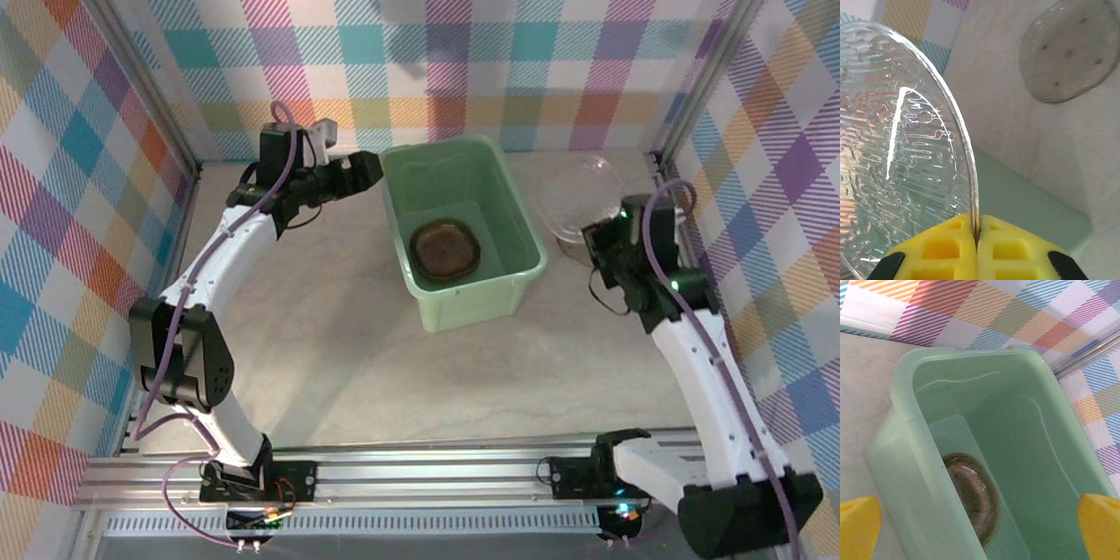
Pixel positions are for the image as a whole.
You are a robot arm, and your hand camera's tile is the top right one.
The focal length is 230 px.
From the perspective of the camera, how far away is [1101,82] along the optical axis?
0.304m

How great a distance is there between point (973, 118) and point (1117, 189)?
0.948 feet

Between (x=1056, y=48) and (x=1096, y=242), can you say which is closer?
(x=1096, y=242)

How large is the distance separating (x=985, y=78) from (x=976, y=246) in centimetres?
42.6

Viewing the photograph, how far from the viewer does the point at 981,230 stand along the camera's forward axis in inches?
2.96

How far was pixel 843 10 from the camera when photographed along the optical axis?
393 millimetres

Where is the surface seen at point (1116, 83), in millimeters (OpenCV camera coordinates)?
(171, -71, 291)

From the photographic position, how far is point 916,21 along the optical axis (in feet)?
1.549

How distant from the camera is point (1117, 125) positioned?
11.44 inches

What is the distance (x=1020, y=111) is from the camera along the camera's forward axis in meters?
0.397

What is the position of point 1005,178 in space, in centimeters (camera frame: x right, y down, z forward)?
(4.5, 6.6, 39.9)

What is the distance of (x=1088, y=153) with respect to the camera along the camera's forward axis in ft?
1.033

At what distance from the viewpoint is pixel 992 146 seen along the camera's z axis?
444mm

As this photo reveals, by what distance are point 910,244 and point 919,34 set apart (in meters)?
0.509

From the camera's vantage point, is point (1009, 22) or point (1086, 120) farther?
point (1009, 22)

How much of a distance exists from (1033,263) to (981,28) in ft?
1.610

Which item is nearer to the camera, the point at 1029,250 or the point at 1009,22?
the point at 1029,250
